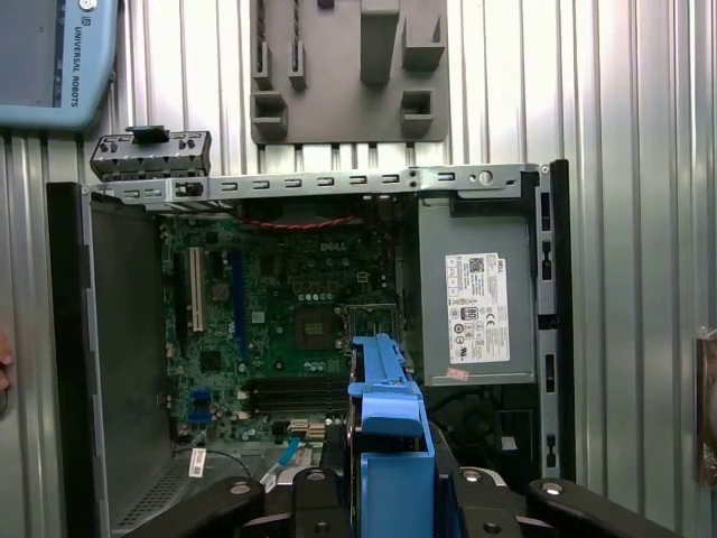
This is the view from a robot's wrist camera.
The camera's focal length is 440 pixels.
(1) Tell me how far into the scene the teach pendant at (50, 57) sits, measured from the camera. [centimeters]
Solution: 44.4 cm
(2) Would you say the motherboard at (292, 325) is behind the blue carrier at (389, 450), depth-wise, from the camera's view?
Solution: Yes
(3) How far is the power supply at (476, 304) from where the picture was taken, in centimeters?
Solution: 31.5 cm
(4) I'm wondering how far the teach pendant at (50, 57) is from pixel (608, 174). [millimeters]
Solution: 591 mm
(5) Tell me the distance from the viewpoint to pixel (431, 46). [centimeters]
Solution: 42.5 cm
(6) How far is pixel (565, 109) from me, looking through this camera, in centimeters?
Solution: 46.9 cm
